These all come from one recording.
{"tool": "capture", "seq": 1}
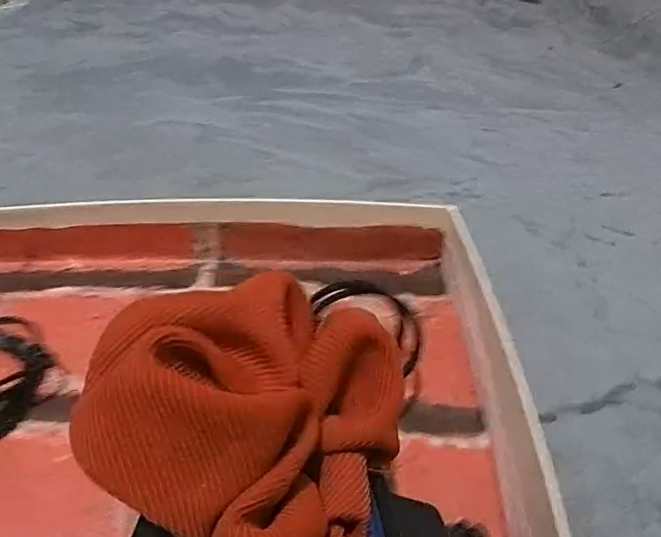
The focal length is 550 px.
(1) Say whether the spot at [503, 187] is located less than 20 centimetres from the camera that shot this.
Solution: No
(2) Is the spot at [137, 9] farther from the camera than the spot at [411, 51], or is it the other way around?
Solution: The spot at [137, 9]
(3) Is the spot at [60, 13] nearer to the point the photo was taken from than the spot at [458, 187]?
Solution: No
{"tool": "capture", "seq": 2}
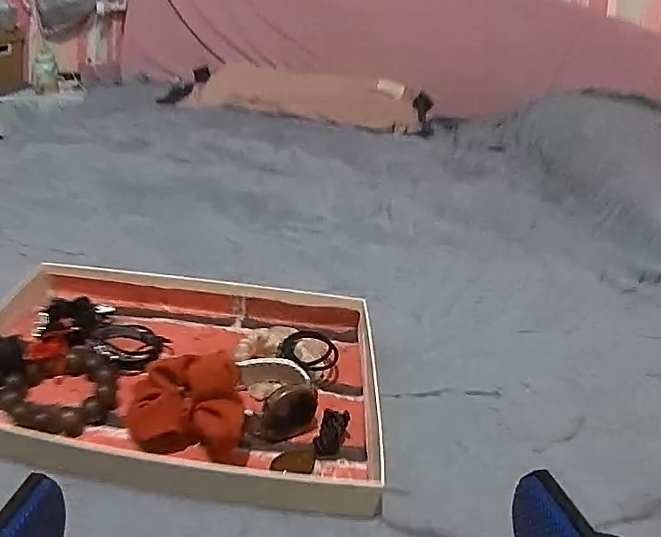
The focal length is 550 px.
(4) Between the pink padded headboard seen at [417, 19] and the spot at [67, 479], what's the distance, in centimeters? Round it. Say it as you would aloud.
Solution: One hundred seventy-nine centimetres
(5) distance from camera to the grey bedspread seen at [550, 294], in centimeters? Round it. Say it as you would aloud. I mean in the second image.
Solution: Sixty-nine centimetres
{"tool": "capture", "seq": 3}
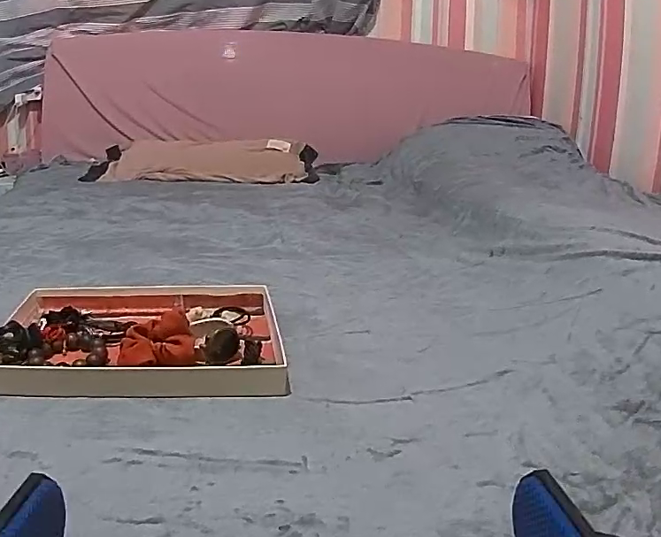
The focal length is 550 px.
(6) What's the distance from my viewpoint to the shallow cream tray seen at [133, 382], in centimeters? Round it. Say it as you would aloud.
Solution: Fifty-one centimetres
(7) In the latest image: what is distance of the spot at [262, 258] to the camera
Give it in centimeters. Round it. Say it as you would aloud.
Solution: Ninety-eight centimetres
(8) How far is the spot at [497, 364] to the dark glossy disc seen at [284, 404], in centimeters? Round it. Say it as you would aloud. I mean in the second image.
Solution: Twenty-five centimetres
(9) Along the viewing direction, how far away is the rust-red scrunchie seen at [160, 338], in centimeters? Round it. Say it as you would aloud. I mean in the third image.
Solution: Fifty-seven centimetres
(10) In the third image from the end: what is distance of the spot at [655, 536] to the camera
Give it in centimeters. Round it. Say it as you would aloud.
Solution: Sixteen centimetres
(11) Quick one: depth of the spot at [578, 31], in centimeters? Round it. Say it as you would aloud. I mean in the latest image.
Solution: One hundred eighty-two centimetres
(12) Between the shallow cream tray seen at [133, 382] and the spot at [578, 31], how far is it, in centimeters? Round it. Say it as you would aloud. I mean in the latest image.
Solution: Two hundred three centimetres
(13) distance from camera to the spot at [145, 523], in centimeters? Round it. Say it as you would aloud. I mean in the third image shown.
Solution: Thirty-four centimetres
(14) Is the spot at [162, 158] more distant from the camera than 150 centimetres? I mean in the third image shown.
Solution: Yes
